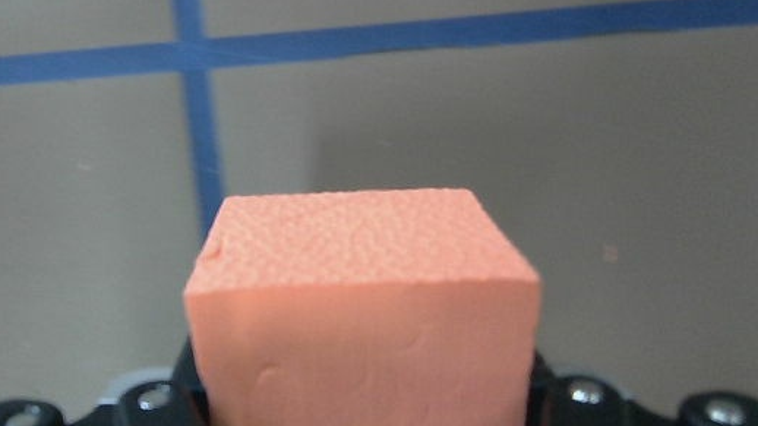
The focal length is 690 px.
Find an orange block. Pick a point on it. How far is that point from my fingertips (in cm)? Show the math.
Where the fingertips would meet: pixel (351, 334), depth ~ 15.9 cm
Orange block: pixel (363, 322), depth ~ 11.4 cm
Ahead = object depth - fingertip depth = 11.4 - 15.9 = -4.5 cm
Right of the fingertips ~ -0.1 cm
Down from the fingertips ~ -1.3 cm
Straight-line distance = sqrt(ahead**2 + right**2 + down**2) = sqrt((-4.5)**2 + (-0.1)**2 + (-1.3)**2) = 4.7 cm
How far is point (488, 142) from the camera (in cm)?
21.7
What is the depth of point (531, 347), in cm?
11.3
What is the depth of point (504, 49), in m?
0.214
